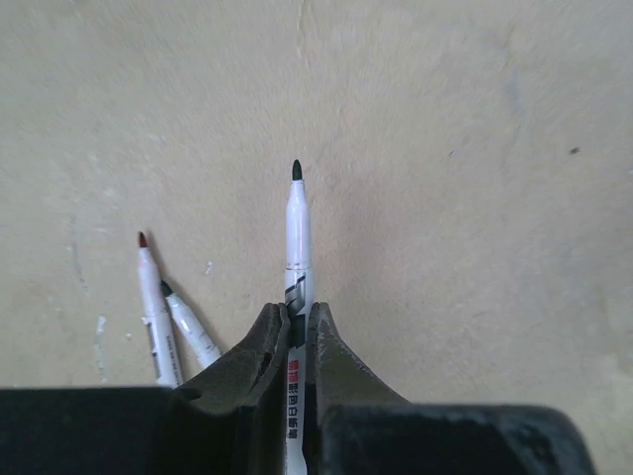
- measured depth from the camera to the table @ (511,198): 18.3 centimetres
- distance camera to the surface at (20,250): 18.8 centimetres
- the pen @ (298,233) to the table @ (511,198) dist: 10.2 centimetres
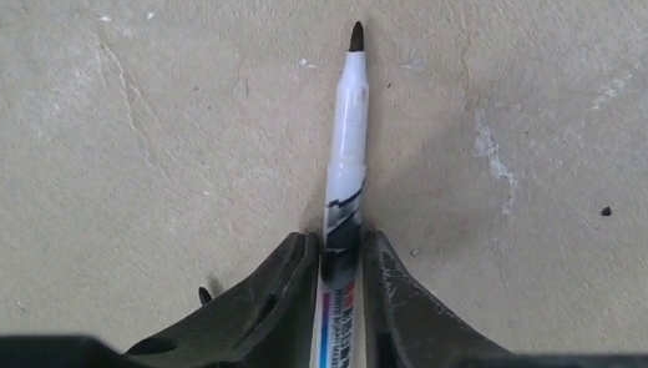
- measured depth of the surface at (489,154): 13.8 centimetres
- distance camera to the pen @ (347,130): 13.7 centimetres
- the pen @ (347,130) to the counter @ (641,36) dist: 7.5 centimetres
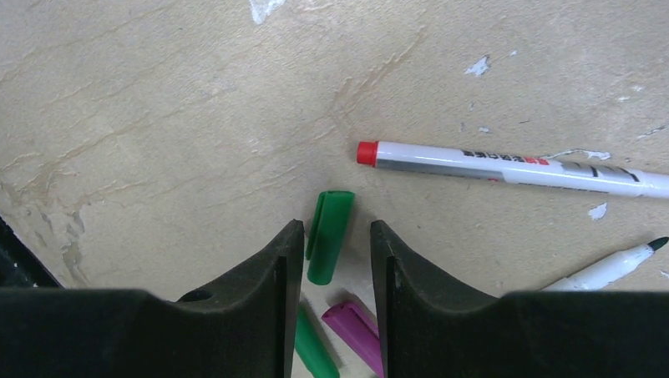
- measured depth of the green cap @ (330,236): 15.1 centimetres
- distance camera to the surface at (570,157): 13.1 centimetres
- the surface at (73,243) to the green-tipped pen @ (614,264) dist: 24.4 centimetres
